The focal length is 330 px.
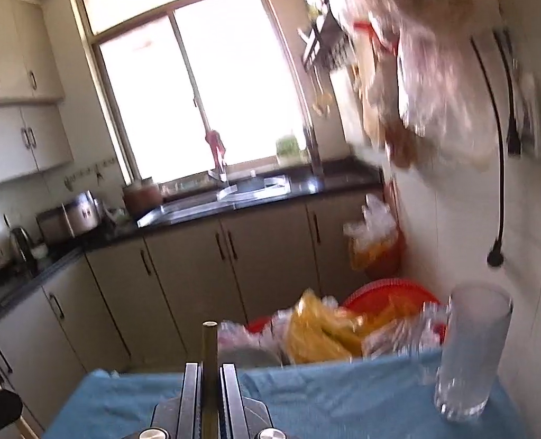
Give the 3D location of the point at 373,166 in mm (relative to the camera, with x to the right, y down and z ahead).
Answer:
(457, -248, 1385)

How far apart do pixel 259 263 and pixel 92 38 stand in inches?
72.69

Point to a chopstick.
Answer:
[209,373]

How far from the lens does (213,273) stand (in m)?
1.440

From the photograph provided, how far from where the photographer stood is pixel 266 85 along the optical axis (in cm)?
182.1

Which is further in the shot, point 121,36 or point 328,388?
point 121,36

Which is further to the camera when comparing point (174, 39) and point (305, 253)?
point (174, 39)

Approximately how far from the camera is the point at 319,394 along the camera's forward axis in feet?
1.300

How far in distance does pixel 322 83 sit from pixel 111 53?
1.347m

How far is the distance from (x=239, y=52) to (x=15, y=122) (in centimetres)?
133.8

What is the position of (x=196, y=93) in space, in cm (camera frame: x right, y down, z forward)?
(-40.3, -77.8, 183.7)

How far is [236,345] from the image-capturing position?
2.641 feet

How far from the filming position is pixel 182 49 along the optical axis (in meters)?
1.757

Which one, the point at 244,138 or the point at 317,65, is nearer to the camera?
the point at 317,65

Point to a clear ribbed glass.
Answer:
(472, 352)

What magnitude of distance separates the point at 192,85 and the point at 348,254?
131.6 centimetres

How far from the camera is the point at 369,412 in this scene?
34.9 cm

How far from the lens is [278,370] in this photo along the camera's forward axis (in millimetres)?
457

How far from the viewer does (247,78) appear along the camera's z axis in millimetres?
1815
